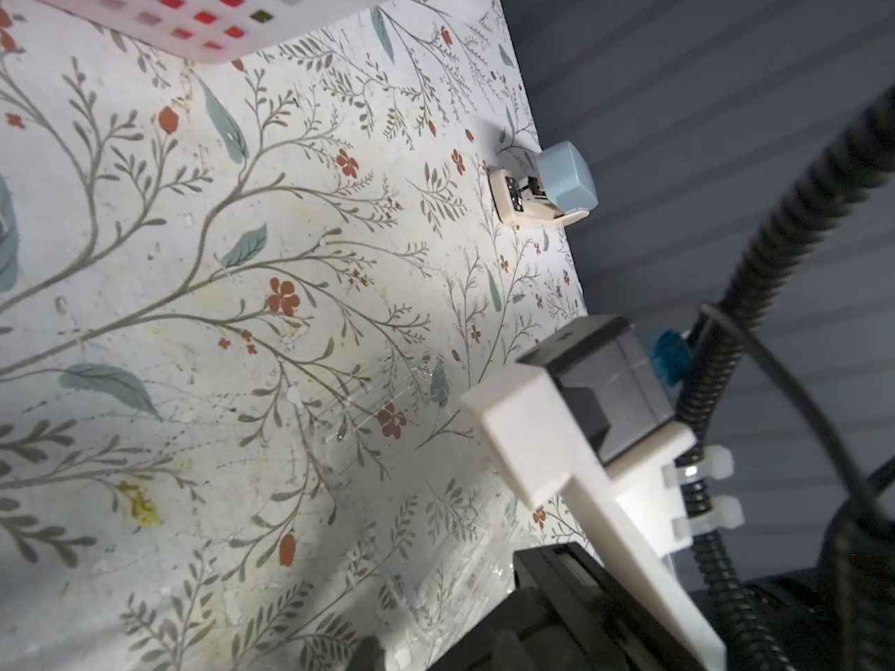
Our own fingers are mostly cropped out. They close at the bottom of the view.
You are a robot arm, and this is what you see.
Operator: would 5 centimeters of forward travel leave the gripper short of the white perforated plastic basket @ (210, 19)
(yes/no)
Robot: Yes
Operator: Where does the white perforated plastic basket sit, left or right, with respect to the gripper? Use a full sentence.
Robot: The white perforated plastic basket is positioned to the gripper's left.
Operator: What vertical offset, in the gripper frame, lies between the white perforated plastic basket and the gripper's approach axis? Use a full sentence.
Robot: In the wrist view, the vertical jog that puts the tool tip in line with the white perforated plastic basket is 12.0 centimeters up.
